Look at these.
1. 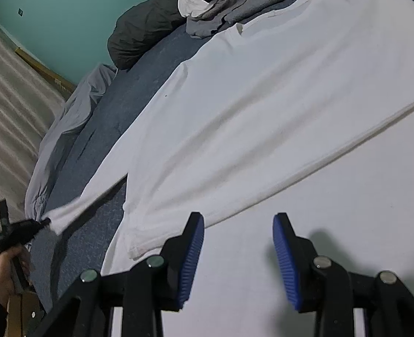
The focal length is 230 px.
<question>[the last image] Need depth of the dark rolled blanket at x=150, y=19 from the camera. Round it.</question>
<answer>82 cm</answer>
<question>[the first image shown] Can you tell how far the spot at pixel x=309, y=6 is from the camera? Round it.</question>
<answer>27 cm</answer>
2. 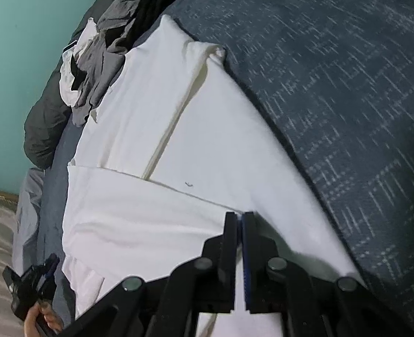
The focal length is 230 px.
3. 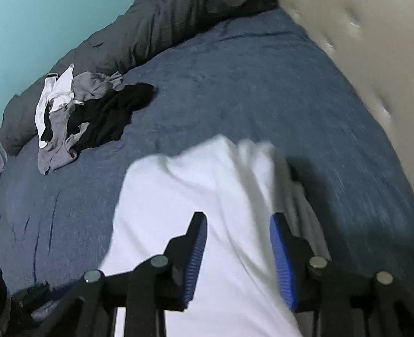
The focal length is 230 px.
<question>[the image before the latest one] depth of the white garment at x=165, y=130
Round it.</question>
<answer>21 cm</answer>
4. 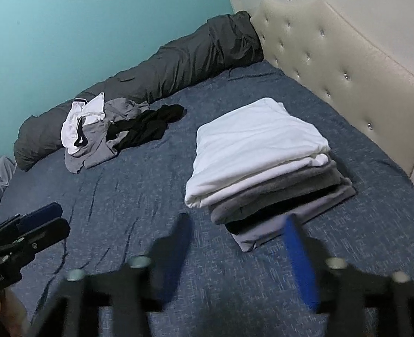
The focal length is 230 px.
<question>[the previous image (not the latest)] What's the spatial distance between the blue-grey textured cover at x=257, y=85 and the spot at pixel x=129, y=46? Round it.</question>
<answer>56 cm</answer>
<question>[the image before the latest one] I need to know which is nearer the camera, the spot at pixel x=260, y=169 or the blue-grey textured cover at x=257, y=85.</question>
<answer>The spot at pixel x=260, y=169</answer>
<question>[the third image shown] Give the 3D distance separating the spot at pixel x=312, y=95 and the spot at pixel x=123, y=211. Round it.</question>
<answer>35 cm</answer>
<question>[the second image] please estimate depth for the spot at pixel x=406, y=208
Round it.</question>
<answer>6 cm</answer>
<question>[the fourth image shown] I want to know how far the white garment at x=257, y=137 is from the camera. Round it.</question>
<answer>41 cm</answer>
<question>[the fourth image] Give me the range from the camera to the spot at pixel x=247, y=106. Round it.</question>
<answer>55 cm</answer>
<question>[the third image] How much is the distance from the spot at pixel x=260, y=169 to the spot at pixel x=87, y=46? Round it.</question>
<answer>107 cm</answer>
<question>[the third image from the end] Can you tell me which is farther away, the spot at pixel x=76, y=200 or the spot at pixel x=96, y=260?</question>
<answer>The spot at pixel x=76, y=200</answer>
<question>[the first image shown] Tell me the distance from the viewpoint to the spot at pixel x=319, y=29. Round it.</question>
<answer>23 cm</answer>
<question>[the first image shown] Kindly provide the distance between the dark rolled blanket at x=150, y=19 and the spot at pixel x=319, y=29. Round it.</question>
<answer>85 cm</answer>
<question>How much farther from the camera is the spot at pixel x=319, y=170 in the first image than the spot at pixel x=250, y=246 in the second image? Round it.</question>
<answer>6 cm</answer>
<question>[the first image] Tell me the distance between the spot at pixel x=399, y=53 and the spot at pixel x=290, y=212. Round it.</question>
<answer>18 cm</answer>
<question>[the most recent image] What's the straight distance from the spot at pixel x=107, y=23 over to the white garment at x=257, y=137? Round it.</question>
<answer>129 cm</answer>
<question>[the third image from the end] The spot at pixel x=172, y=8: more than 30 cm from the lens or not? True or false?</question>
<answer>True</answer>
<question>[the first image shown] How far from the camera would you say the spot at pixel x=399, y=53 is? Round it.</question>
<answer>13 cm</answer>
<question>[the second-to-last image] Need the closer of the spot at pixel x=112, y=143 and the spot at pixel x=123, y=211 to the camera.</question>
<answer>The spot at pixel x=123, y=211</answer>
